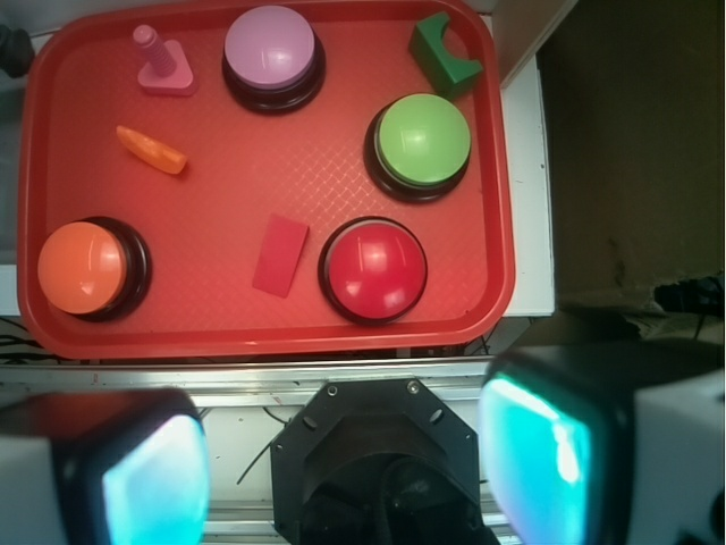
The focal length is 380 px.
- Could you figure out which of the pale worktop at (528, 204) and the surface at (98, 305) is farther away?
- the pale worktop at (528, 204)
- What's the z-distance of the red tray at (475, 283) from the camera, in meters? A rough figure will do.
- roughly 0.31 meters
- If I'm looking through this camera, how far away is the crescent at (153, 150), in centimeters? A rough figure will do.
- roughly 29 centimeters
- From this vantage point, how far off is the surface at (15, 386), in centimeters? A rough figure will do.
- roughly 29 centimeters
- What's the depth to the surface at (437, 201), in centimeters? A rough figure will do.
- roughly 32 centimeters
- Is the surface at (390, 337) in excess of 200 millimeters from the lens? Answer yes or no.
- yes
